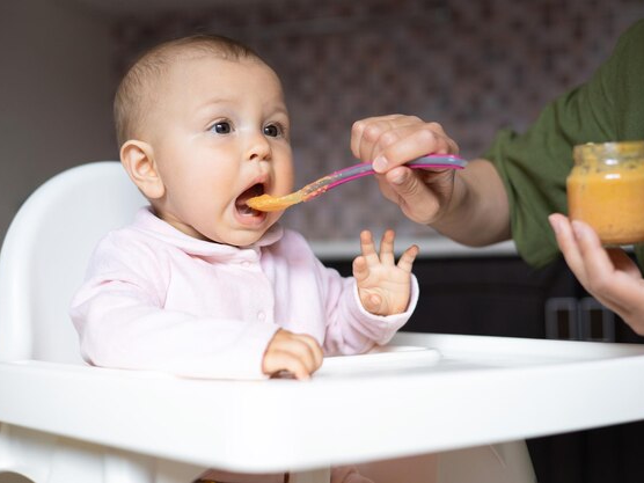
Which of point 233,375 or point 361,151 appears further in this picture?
point 361,151

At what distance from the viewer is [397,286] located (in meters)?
0.94

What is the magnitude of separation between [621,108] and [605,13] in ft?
6.26

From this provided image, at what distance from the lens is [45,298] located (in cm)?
99

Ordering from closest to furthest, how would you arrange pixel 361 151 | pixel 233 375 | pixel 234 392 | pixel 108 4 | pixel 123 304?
pixel 234 392
pixel 233 375
pixel 123 304
pixel 361 151
pixel 108 4

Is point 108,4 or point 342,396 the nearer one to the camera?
point 342,396

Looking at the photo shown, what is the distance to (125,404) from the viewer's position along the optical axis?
23.5 inches

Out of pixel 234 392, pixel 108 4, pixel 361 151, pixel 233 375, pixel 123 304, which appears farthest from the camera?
pixel 108 4

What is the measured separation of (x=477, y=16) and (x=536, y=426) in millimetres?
2581

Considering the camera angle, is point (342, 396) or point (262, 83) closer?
point (342, 396)

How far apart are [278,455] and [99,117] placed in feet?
10.1

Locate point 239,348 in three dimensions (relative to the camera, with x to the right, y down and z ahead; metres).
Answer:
(-0.06, 0.08, 0.66)

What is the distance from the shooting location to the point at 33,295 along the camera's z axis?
97cm

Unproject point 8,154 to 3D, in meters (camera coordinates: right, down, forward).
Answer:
(-1.07, -0.30, 2.92)

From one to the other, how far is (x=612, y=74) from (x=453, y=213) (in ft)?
0.97

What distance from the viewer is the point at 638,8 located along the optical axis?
2816mm

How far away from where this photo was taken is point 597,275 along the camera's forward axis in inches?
26.3

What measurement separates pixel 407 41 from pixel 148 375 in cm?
255

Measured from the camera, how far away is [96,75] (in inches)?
134

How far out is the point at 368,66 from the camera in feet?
10.2

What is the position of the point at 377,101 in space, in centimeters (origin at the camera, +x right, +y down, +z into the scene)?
(20, -51, 308)

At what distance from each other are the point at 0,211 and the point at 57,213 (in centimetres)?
202

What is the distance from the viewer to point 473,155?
298 cm
